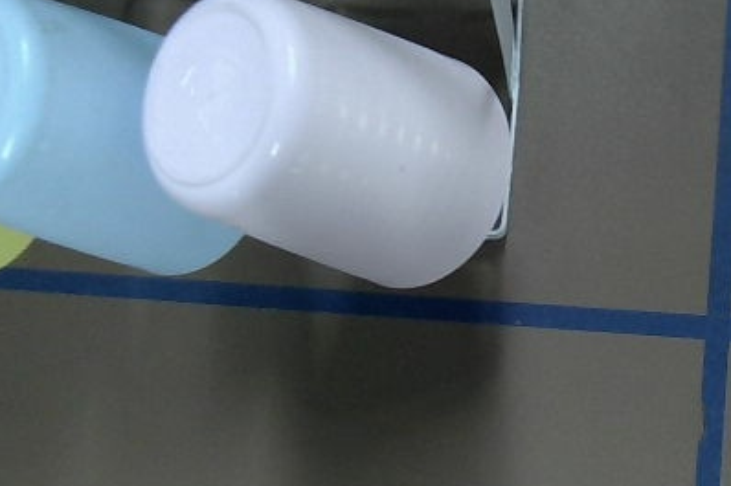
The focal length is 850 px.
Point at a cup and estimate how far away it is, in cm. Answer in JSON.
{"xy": [303, 127], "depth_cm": 20.0}
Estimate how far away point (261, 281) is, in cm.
36.3
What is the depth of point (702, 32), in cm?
35.4
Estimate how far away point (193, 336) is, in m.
0.364
